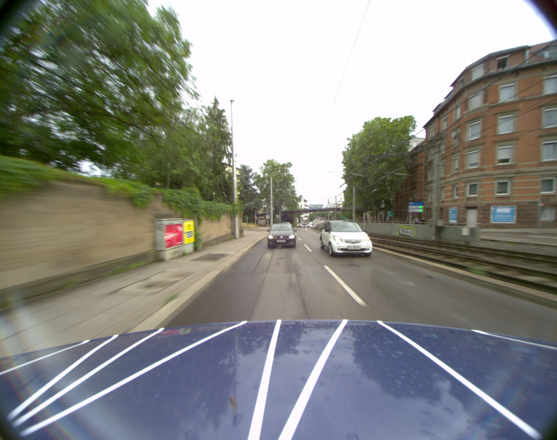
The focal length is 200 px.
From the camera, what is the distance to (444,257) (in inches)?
334

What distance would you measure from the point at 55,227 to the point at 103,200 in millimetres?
1128

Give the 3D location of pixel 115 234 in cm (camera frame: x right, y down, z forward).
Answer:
(-443, 32, 526)

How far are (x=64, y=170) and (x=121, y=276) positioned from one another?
385 inches

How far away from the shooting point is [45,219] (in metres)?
3.79

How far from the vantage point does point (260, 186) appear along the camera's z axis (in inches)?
2699

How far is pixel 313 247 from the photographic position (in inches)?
467

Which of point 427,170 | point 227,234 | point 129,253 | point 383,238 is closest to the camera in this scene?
point 129,253

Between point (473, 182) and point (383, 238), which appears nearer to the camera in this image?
point (383, 238)

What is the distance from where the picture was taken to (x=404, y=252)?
10.7 metres

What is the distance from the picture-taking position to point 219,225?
12.8 metres

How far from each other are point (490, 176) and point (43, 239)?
112 ft

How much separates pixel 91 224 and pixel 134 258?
1.63 meters

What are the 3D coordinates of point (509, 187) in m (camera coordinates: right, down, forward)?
(25.29, -3.86, 21.49)

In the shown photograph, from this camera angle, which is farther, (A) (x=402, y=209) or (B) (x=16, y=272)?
(A) (x=402, y=209)

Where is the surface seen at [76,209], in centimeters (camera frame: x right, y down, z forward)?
(-448, -27, 432)

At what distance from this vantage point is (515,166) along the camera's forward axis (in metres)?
21.0

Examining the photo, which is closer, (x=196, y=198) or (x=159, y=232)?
(x=159, y=232)

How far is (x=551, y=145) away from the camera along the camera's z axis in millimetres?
20235

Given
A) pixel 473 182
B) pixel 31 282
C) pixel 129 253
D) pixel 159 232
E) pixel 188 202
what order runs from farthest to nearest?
pixel 473 182 > pixel 188 202 > pixel 159 232 > pixel 129 253 > pixel 31 282

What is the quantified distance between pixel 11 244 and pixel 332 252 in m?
9.21

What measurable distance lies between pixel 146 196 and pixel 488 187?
32.2 meters

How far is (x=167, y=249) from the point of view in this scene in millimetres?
6879
